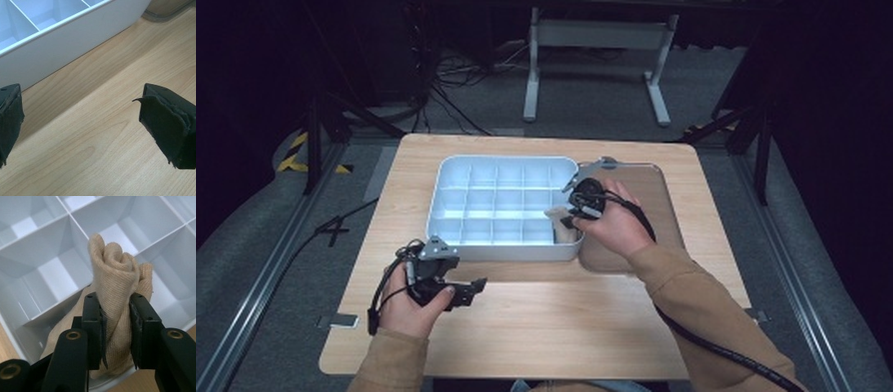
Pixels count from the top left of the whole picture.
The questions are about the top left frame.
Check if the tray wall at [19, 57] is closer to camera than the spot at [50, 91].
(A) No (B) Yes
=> B
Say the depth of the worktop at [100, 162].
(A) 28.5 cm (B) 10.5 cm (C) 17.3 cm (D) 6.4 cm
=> C
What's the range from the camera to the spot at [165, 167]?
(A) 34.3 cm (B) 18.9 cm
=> B
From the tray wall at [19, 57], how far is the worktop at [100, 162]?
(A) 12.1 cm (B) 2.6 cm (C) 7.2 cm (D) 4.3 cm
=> A
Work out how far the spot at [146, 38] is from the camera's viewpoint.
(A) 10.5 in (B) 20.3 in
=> A
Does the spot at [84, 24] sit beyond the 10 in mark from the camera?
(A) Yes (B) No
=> B
